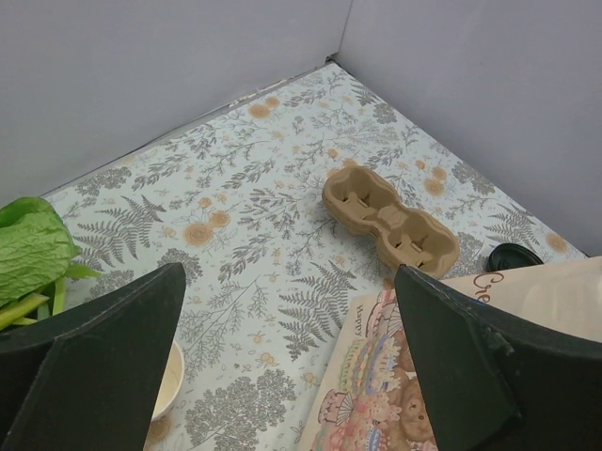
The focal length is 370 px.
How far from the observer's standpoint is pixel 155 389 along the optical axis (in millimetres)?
121

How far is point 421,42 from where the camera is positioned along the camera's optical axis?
709 millimetres

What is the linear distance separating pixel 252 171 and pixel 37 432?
569mm

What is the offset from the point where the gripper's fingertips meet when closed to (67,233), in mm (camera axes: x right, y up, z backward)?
(-224, 13, -215)

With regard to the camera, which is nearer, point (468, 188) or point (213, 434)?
point (213, 434)

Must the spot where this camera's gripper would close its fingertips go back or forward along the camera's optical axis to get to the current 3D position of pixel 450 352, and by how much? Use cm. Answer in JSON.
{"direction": "back", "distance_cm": 5.0}

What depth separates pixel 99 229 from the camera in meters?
0.517

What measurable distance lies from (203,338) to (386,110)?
58.3 centimetres

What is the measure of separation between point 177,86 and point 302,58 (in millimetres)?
308

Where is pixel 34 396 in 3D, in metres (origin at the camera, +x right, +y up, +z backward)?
(-0.045, -0.029, -0.064)

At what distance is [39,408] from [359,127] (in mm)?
725

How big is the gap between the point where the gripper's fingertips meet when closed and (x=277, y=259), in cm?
39.2

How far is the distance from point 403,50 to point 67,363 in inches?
32.34

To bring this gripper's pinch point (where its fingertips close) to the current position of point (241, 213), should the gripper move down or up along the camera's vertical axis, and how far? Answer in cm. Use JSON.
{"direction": "up", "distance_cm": 4.1}

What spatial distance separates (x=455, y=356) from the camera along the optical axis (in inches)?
3.78

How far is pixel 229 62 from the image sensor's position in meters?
0.644

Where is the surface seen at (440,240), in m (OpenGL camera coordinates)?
(0.216, -0.016, -0.541)

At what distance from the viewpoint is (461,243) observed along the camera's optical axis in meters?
0.617

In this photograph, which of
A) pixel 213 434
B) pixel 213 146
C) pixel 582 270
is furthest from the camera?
pixel 213 146

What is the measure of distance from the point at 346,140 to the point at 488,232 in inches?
11.93

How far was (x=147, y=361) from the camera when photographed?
0.113 metres

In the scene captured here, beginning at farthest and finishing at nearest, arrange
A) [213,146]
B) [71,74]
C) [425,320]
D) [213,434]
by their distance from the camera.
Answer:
[213,146] > [71,74] > [213,434] > [425,320]

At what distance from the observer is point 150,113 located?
0.598 meters

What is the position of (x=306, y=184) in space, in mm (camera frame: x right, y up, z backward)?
(21, 75, -626)

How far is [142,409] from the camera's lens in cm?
11.0

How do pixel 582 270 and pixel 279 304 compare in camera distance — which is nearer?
pixel 582 270

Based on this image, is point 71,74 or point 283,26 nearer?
point 71,74
